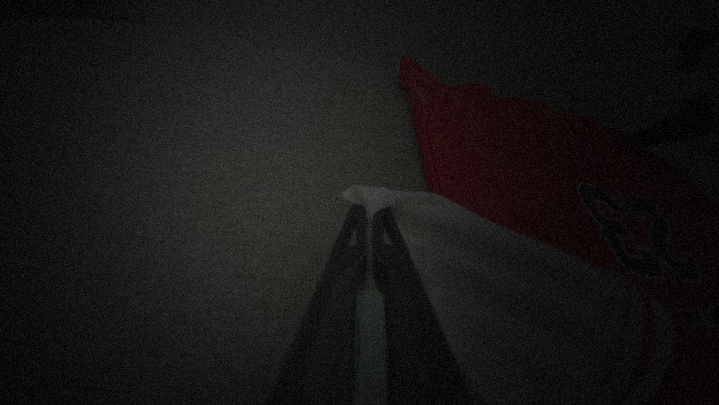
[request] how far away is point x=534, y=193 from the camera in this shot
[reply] ~197 mm
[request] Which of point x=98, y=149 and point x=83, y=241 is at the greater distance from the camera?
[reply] Point x=98, y=149
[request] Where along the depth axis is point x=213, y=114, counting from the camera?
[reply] ~179 mm
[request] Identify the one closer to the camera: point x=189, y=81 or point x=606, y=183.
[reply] Point x=189, y=81
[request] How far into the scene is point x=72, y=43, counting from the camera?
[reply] ~210 mm
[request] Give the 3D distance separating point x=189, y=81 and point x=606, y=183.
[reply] ~352 mm
